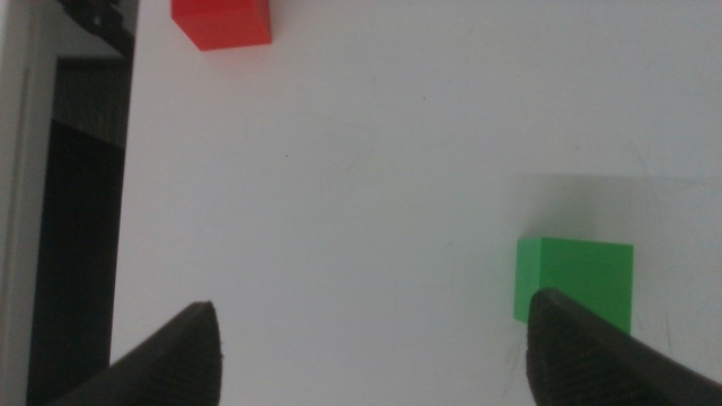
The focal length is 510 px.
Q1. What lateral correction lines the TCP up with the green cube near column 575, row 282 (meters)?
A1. right: 0.113 meters

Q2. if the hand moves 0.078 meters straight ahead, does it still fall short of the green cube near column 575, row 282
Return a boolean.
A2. true

